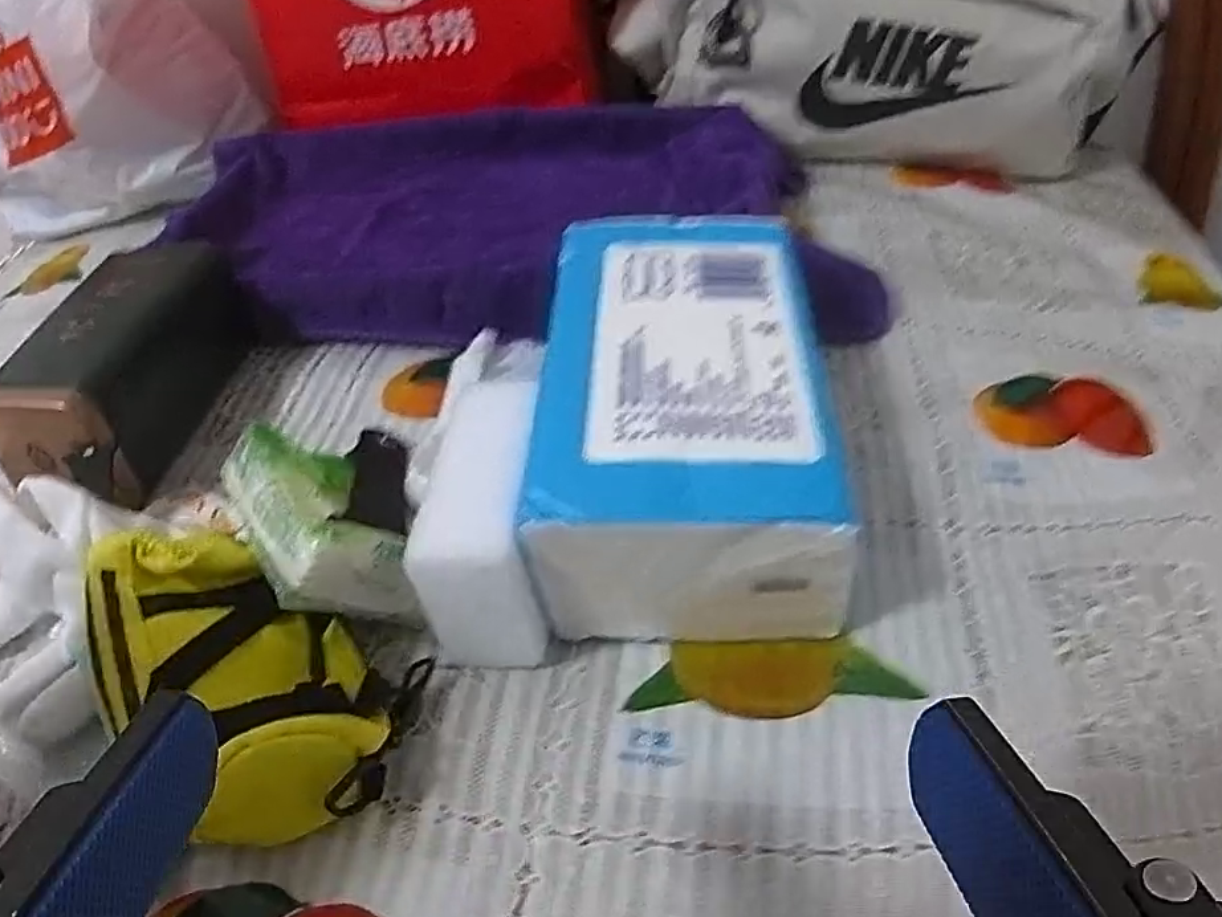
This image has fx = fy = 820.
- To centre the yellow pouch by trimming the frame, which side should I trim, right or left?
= right
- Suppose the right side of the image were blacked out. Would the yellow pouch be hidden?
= no
